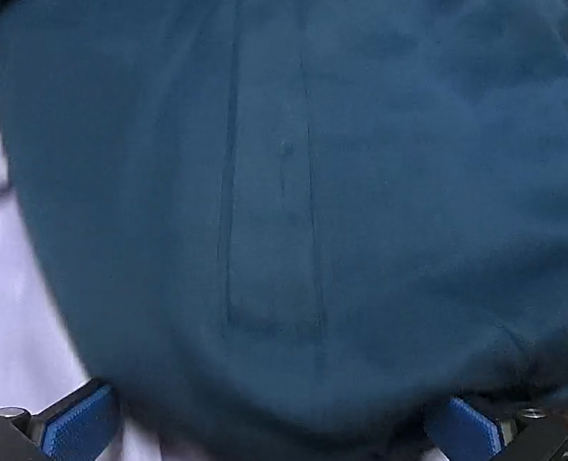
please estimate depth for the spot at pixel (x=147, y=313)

About 16.1 centimeters

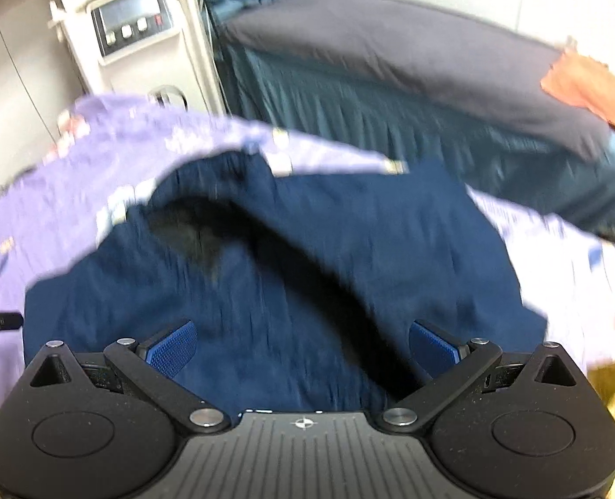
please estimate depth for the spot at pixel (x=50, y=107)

About 80.6 centimeters

